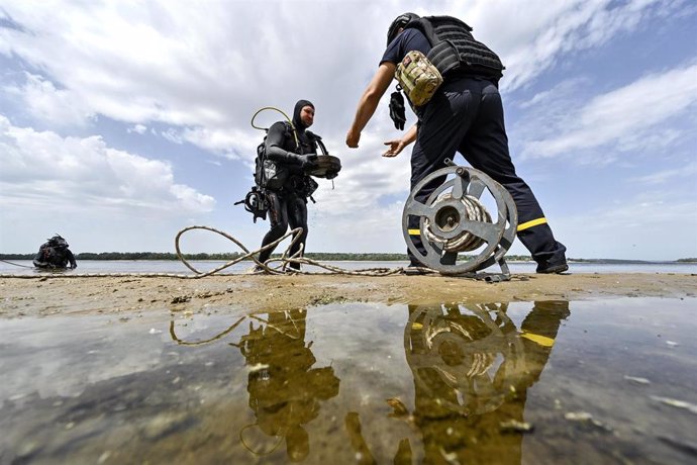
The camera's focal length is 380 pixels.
The z-distance from the camera to the camouflage pouch at (x=418, y=78) is 1.7 meters.
From where the picture was taken, the wound cable on reel at (x=464, y=236) is about 1.8 meters away.
The nearer to the camera, of the scuba harness at (x=282, y=174) and the standing man in dark uniform at (x=458, y=122), is the standing man in dark uniform.
The camera's distance to the dark blue trousers at (x=482, y=151) comes out to 2.0 meters.
Measured point to point, the scuba harness at (x=282, y=174) and the wound cable on reel at (x=464, y=236) are 1.6 meters apart.
The camera sees pixel (x=450, y=75) at a depth of 1.8 meters.
Relative to the camera, pixel (x=559, y=256) sits at a depth of 1.9 meters.
The range from the camera to pixel (x=491, y=147) is 1.9 meters.
